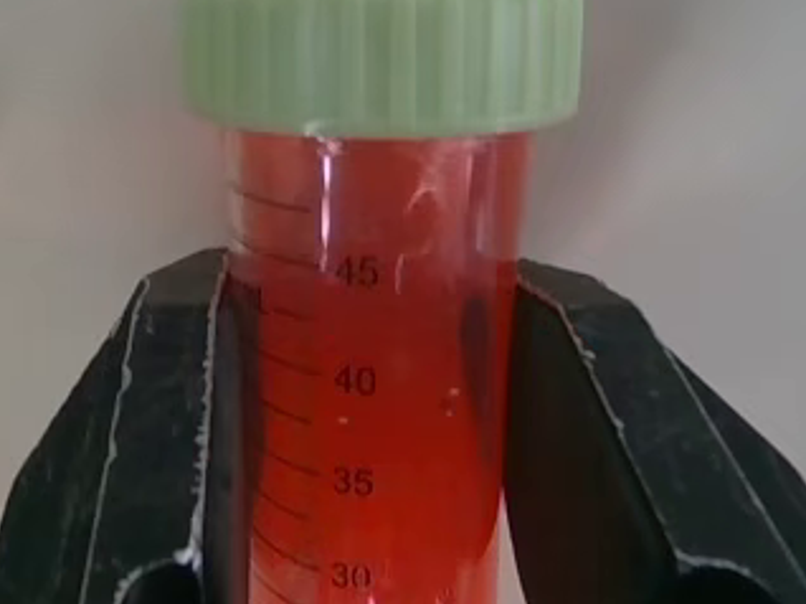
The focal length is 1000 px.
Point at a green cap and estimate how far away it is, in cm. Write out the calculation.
Location: (348, 52)
Edge pixels: (186, 50), (579, 50)
Apparent size = 579 - 186 = 393 px
Physical size ≈ 3.3 cm
Depth = focal length × physical size / apparent size = 1000 × 3.3 / 393 = 8.4 cm
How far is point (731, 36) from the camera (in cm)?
10.2
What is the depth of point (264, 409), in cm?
8.9
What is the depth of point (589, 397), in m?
0.072
